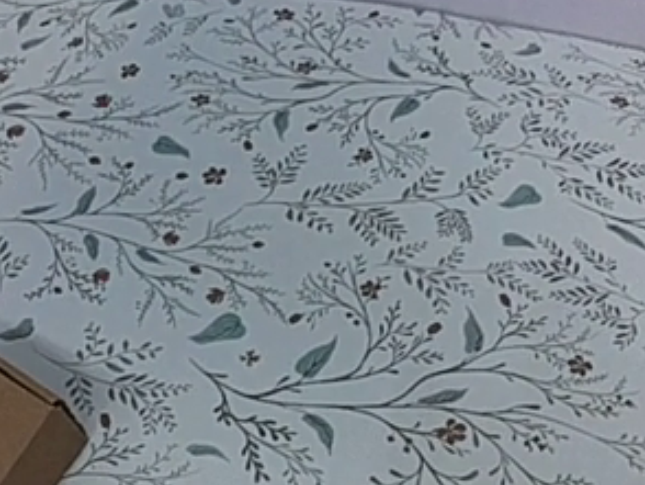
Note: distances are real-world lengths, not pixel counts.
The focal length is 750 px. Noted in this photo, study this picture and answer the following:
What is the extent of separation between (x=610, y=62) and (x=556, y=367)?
0.305 metres

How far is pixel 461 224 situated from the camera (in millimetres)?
500

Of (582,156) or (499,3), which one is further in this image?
(499,3)

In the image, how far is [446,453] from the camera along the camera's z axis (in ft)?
1.326

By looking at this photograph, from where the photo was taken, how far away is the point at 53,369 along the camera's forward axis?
43.3cm

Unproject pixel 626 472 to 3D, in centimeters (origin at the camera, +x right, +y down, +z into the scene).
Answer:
(17.1, 13.5, 39.2)

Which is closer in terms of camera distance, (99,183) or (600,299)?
(600,299)

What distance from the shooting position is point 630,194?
514 millimetres

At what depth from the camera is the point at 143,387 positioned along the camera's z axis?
0.428 m

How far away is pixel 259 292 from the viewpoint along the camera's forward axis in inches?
18.42

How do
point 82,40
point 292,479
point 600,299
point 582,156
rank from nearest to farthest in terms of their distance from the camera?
1. point 292,479
2. point 600,299
3. point 582,156
4. point 82,40

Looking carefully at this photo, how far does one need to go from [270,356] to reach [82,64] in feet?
1.044

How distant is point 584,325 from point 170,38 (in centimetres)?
41.0

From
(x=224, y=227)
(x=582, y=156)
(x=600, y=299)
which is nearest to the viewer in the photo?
(x=600, y=299)

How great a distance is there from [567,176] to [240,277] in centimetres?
24.5

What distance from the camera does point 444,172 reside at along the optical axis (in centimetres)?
52.8

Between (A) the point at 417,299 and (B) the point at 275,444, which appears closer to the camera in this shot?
(B) the point at 275,444

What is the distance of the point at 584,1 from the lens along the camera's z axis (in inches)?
23.45

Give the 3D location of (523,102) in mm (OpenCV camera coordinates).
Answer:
(159, -109, 571)

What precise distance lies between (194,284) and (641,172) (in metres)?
0.334

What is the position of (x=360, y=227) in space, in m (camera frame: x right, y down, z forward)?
(0.025, -0.010, 0.498)

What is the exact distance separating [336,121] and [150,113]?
145mm

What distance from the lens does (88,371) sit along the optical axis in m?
0.433
